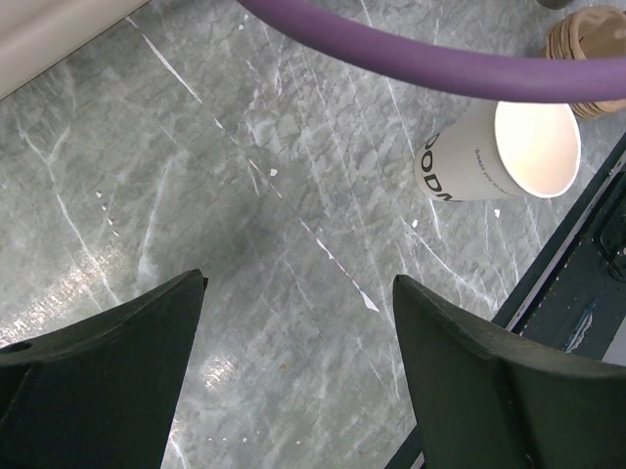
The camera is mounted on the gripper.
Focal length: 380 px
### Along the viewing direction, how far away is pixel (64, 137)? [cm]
25.8 centimetres

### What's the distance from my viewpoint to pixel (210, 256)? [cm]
28.9 centimetres

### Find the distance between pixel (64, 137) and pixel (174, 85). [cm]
8.5 centimetres

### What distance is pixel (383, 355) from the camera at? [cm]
33.9 centimetres

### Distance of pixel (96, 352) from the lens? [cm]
7.8 centimetres

